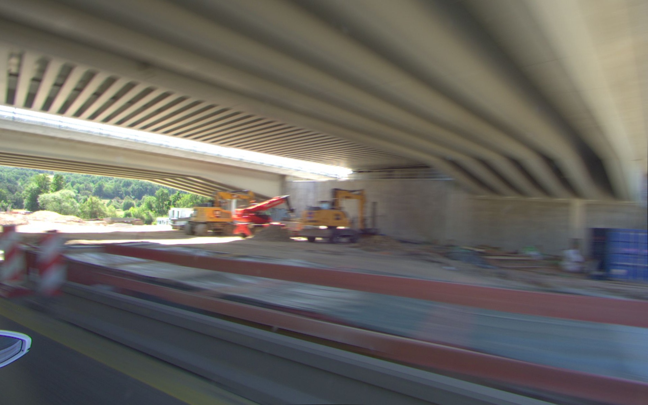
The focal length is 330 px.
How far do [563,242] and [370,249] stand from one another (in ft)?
51.0

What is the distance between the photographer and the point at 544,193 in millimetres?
24869

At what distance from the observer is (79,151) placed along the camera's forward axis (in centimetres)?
2542

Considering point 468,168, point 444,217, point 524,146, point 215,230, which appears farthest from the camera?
point 215,230

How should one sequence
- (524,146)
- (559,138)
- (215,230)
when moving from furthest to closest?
(215,230)
(524,146)
(559,138)

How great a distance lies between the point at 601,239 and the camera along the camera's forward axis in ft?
58.5

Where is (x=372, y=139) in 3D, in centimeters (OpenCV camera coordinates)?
(243, -335, 1663)

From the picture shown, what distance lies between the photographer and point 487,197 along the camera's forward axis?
88.1ft

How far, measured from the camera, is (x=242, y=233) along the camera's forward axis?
2887cm

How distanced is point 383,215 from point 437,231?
5154 millimetres

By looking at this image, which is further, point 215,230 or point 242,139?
point 215,230

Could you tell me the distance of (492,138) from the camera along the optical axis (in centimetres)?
1332

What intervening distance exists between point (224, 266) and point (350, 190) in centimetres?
2637

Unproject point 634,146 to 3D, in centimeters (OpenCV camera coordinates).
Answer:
(1720, -333, 1837)

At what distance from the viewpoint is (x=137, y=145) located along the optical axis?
26.8 meters

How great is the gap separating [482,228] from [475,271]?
12818mm

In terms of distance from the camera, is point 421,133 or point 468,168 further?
point 468,168

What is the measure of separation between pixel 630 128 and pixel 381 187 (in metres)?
18.8

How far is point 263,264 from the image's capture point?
325 inches

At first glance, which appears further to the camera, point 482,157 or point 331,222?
point 331,222

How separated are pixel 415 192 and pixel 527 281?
1483cm

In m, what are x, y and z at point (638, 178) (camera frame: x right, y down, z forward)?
(20.95, -1.92, 22.12)

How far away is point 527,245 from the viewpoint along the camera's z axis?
25.3 meters
